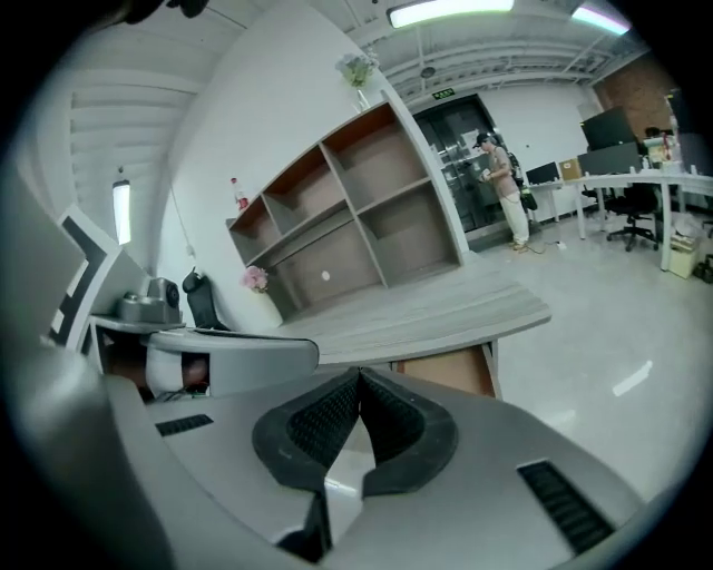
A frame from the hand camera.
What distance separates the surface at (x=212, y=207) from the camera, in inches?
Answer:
34.9 in
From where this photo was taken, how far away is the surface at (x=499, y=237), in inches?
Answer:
91.0 in
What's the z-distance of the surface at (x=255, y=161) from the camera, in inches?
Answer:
26.5 in
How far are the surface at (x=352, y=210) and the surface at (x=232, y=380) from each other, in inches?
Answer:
20.5 in
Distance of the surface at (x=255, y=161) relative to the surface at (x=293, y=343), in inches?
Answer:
39.9 in
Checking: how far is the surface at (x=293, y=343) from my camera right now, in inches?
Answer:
4.1 in
